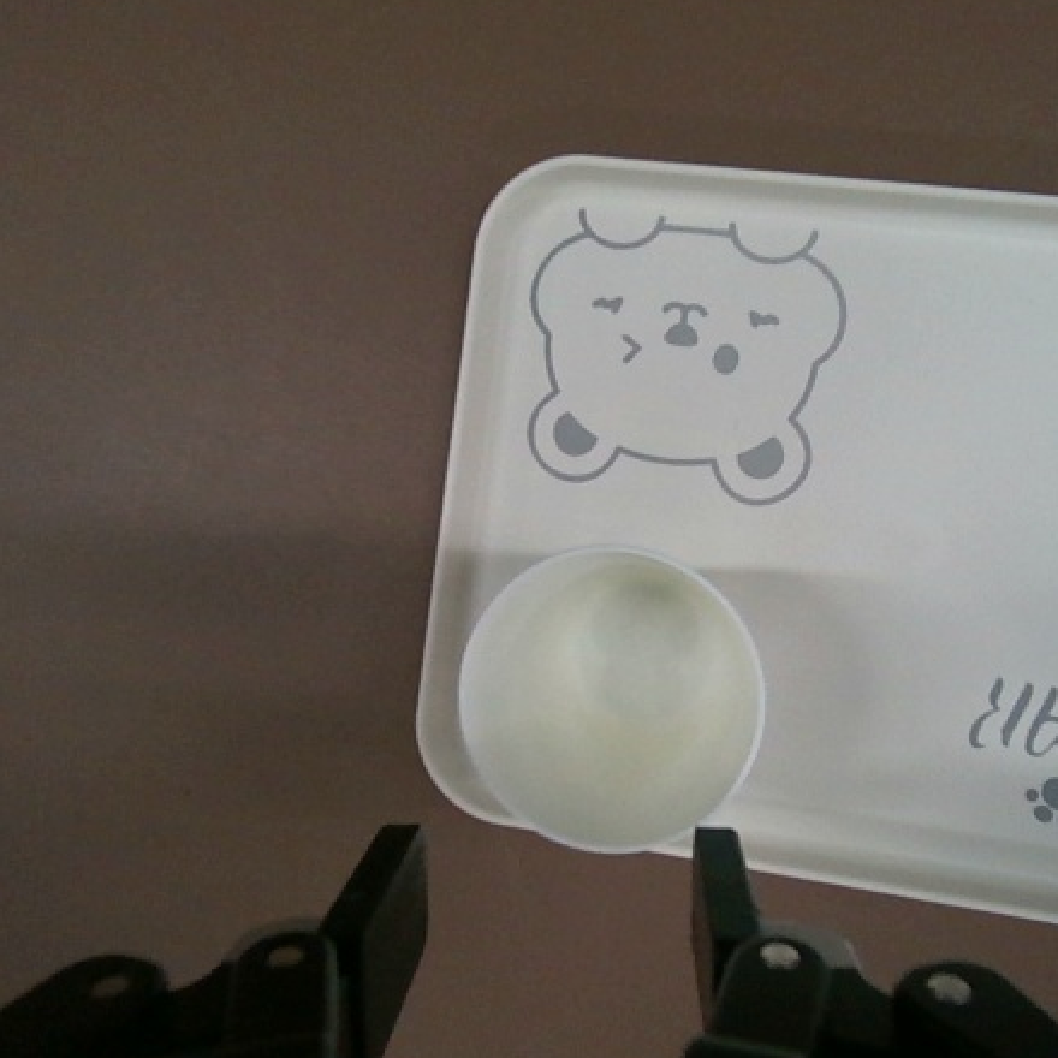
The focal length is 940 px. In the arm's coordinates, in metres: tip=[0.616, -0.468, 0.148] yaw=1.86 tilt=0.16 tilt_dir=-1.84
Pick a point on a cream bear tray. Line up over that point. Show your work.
Cream bear tray: at (1015, 462)
Where the gripper would land: (644, 739)
Offset right in the image: about 0.120 m
Offset up in the image: about 0.089 m
Image right, in the arm's axes = (cos(yaw), sin(yaw)) = (cos(1.86), sin(1.86)) = (-0.285, 0.958)
Image up, in the arm's axes = (-sin(yaw), cos(yaw)) = (-0.958, -0.285)
Move = offset right * image right + offset up * image up = 0.120 * (-0.285, 0.958) + 0.089 * (-0.958, -0.285) = (-0.119, 0.090) m
Goal = tip + move = (0.616, -0.468) + (-0.119, 0.090) = (0.497, -0.378) m
Distance to move = sqrt((-0.119)^2 + 0.090^2) = 0.149 m
Already lined up (within 0.02 m)? 0.149 >= 0.02, so no
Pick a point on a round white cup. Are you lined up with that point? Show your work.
Round white cup: at (614, 688)
Where the gripper would land: (644, 739)
Offset right in the image: about -0.010 m
Offset up in the image: about 0.016 m
Image right, in the arm's axes = (cos(yaw), sin(yaw)) = (cos(1.86), sin(1.86)) = (-0.285, 0.958)
Image up, in the arm's axes = (-sin(yaw), cos(yaw)) = (-0.958, -0.285)
Move = offset right * image right + offset up * image up = -0.010 * (-0.285, 0.958) + 0.016 * (-0.958, -0.285) = (-0.012, -0.014) m
Goal = tip + move = (0.616, -0.468) + (-0.012, -0.014) = (0.604, -0.482) m
Distance to move = sqrt((-0.012)^2 + (-0.014)^2) = 0.018 m
Lined up (within 0.02 m)? 0.018 < 0.02, so yes
